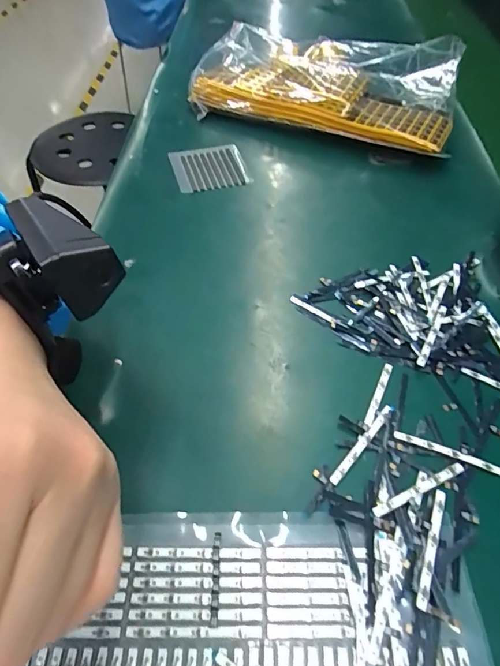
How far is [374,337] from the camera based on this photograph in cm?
30.5

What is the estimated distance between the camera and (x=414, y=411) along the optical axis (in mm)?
270

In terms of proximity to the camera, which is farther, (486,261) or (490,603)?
(486,261)

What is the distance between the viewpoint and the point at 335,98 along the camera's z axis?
457mm

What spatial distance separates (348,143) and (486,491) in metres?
0.348

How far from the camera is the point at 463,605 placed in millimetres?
207

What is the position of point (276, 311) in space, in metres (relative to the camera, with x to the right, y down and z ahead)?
(0.019, -0.016, 0.322)

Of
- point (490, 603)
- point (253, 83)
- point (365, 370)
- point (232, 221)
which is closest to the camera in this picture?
point (490, 603)

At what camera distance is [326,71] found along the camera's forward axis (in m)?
0.467

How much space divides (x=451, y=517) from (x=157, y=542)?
5.93 inches

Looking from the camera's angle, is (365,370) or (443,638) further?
(365,370)

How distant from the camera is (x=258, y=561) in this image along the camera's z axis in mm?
217

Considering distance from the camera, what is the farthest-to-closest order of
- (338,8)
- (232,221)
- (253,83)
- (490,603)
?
1. (338,8)
2. (253,83)
3. (232,221)
4. (490,603)

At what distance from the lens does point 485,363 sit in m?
0.291

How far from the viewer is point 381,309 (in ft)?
1.048

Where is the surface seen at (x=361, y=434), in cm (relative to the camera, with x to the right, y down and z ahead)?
(6.4, 5.8, 25.8)

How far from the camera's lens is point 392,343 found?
0.301 meters

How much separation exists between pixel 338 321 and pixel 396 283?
5.6cm

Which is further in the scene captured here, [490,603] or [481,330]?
[481,330]

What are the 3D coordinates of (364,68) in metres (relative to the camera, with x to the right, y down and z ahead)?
(0.125, -0.288, 0.489)

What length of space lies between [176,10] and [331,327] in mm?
1612

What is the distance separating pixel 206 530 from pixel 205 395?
81 mm

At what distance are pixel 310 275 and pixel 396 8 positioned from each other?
26.97 inches
